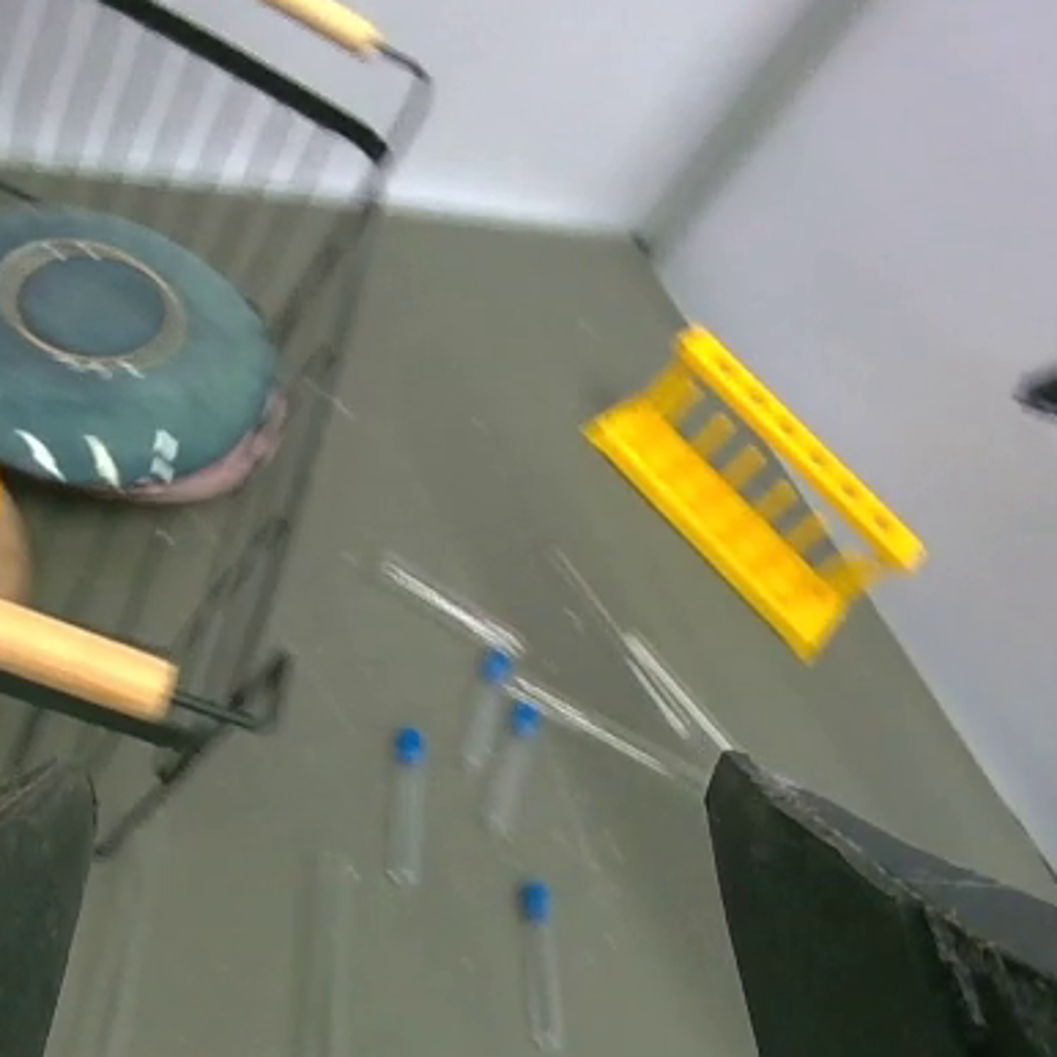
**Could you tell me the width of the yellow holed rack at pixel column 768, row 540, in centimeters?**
11.3 centimeters

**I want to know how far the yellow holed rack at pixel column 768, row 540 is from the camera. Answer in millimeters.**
830 millimeters

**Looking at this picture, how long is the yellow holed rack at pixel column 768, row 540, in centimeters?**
22.6 centimeters

